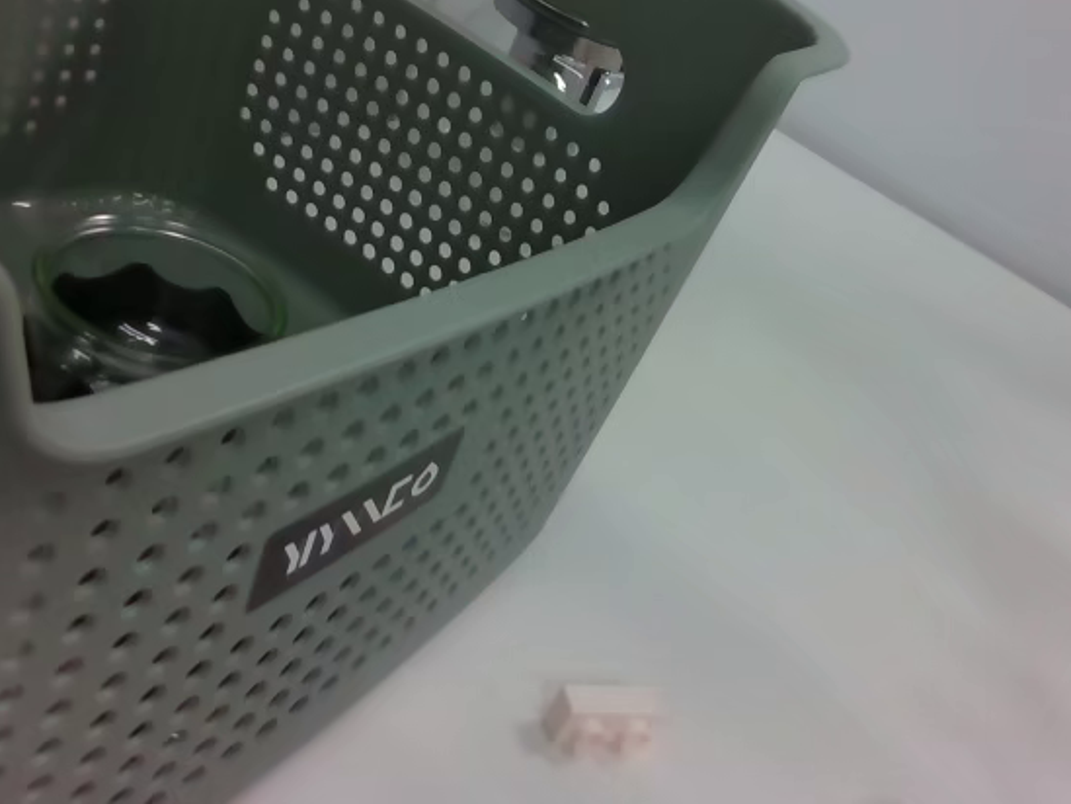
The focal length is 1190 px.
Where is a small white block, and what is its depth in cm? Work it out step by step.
Pixel: (597, 719)
Edge pixels: (541, 718), (653, 725)
Size in the image = √((653 − 541)² + (725 − 718)²) = 112 px
True size ≈ 3.4 cm
Distance from the camera = focal length × true size / size in the image = 1190 × 3.4 / 112 = 36.1 cm
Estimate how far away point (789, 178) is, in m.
0.830
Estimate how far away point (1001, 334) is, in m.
0.739
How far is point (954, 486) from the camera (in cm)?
55.5
